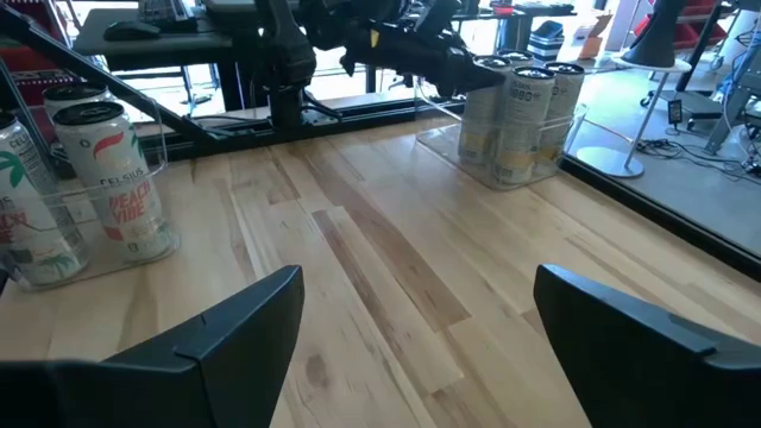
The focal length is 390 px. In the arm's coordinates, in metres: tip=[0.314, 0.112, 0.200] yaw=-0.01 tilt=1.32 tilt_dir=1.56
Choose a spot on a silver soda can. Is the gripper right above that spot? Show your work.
Silver soda can: at (64, 95)
Spot straight below the gripper: below the image
Error right in the image ≈ -0.319 m
Error up in the image ≈ 0.286 m
Image right, in the arm's axes = (cos(yaw), sin(yaw)) = (cos(-0.01), sin(-0.01)) = (1.000, -0.010)
Image up, in the arm's axes = (-sin(yaw), cos(yaw)) = (0.010, 1.000)
Move = error right × image right + error up × image up = -0.319 × (1.000, -0.010) + 0.286 × (0.010, 1.000) = (-0.316, 0.289) m
Goal = tip + move = (0.314, 0.112) + (-0.316, 0.289) = (-0.002, 0.401) m
Distance to move = √((-0.316)² + 0.289²) = 0.428 m
Lined up (within 0.02 m)? 0.428 ≥ 0.02, so no
